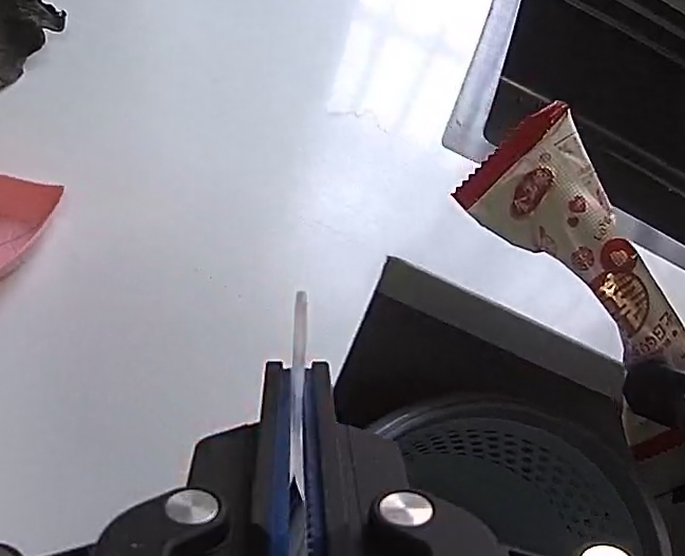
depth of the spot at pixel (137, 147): 13.4in
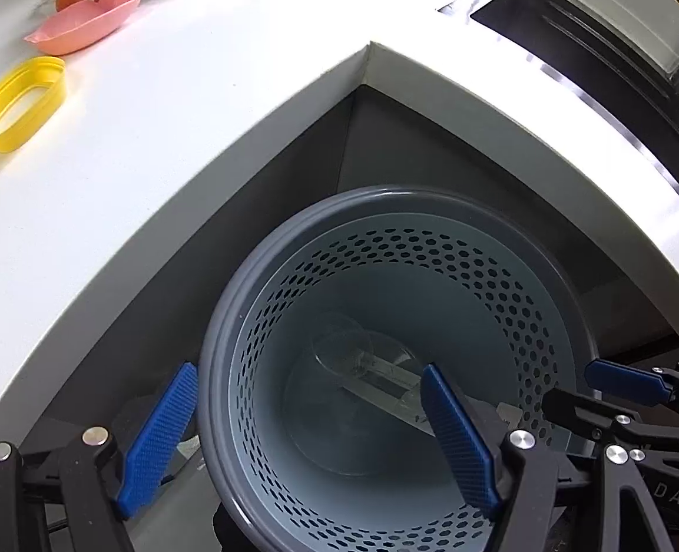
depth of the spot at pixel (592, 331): 8.4in
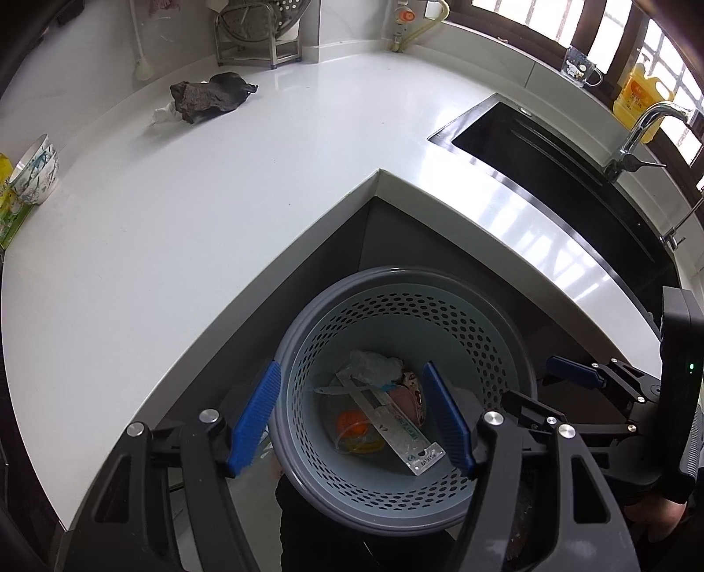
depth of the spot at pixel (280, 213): 7.9in
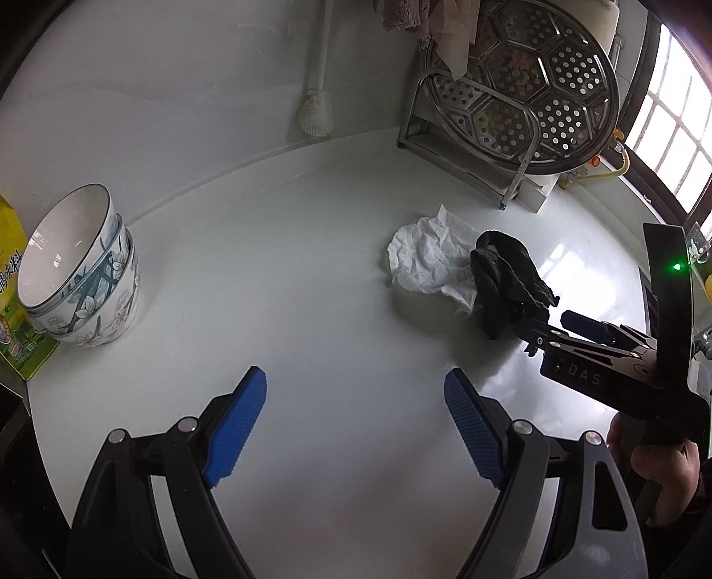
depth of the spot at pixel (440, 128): 16.7in
